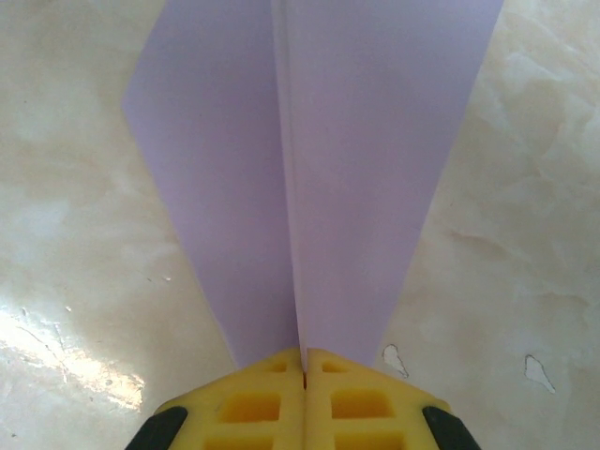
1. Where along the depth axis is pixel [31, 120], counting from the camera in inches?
3.9 in
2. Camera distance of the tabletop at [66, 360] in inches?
3.9 in
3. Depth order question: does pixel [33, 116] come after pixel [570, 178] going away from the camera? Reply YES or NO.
NO
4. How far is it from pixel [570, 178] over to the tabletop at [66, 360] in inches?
6.7 in
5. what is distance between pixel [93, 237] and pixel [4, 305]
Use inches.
1.1 in
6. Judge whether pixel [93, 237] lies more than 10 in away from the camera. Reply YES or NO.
NO
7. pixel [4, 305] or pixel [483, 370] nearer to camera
pixel [4, 305]
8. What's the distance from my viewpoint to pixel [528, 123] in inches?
5.0 in
